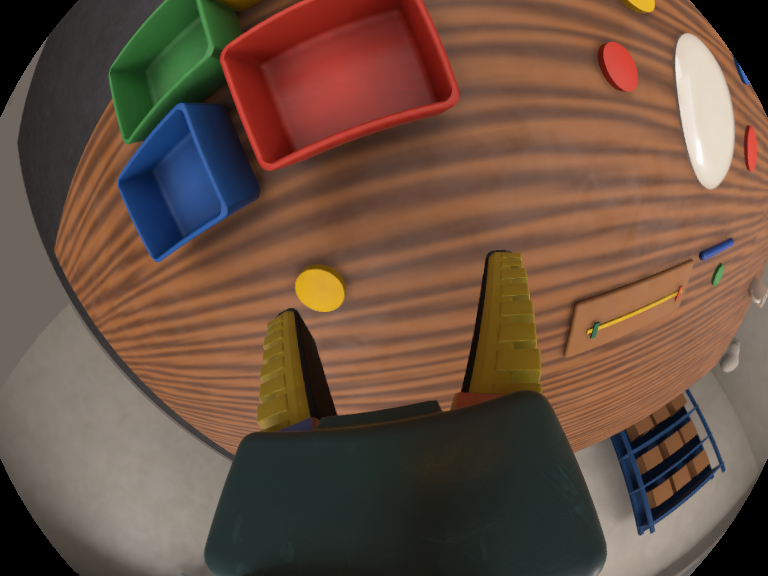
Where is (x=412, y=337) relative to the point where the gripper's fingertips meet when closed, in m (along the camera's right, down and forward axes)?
(0.020, 0.036, 0.082)

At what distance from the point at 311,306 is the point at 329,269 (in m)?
0.04

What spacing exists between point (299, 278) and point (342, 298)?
0.04 metres

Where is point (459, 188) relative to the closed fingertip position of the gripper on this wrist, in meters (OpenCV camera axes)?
(0.043, -0.072, 0.008)

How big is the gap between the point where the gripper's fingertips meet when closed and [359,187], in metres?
0.08

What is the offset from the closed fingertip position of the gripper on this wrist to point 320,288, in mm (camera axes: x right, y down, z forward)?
(-53, -8, 46)

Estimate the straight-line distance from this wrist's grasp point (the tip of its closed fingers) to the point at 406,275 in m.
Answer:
0.05

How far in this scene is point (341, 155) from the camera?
14.1 cm

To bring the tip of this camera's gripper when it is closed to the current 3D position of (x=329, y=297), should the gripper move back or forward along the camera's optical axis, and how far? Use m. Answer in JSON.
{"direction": "forward", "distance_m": 0.050}

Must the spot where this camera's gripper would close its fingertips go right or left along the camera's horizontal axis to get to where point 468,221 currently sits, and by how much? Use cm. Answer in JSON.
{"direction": "right", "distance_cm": 5.2}

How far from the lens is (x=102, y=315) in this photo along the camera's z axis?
269 millimetres

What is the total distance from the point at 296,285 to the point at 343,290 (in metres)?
0.04

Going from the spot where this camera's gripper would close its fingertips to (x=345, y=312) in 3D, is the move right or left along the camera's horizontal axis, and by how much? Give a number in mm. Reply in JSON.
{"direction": "left", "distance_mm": 37}

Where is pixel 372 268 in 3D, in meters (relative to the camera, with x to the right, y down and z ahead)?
(-0.008, -0.014, 0.185)

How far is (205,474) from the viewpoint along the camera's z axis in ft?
10.67

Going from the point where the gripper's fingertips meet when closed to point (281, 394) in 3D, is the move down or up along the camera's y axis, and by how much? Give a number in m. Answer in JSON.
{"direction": "down", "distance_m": 0.030}

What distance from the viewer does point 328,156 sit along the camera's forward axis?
0.14 metres

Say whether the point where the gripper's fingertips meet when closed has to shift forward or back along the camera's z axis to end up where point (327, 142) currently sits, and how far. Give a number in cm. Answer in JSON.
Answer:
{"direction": "back", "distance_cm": 4.2}

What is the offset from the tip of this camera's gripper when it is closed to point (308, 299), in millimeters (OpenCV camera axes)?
(-64, 1, 52)

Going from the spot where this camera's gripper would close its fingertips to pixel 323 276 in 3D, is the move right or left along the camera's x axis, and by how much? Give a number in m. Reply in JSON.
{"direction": "left", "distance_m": 0.049}
